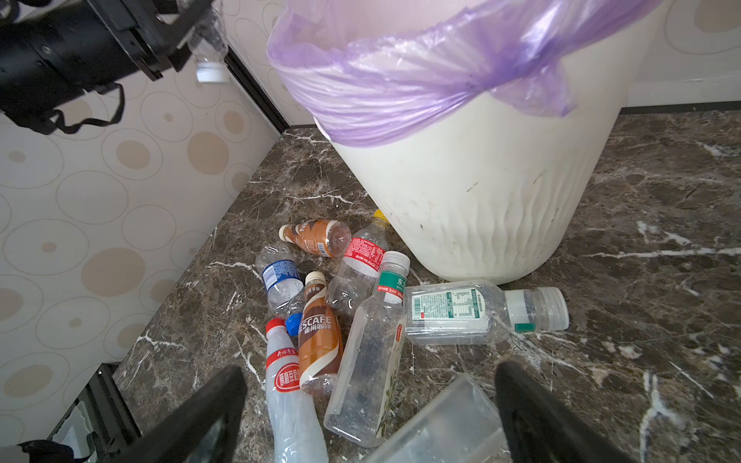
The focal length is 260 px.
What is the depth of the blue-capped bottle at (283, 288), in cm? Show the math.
Physical span ≈ 5.6 cm
Opposite edges: (267, 294), (302, 283)
Apparent span = √((302 − 267)² + (294 − 283)²) = 37 px
Distance = focal length × physical span ÷ apparent span = 260 × 5.6 ÷ 37 = 39.4 cm
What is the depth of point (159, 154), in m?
0.62
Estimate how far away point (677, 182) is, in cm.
30.0
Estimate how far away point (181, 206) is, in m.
0.67
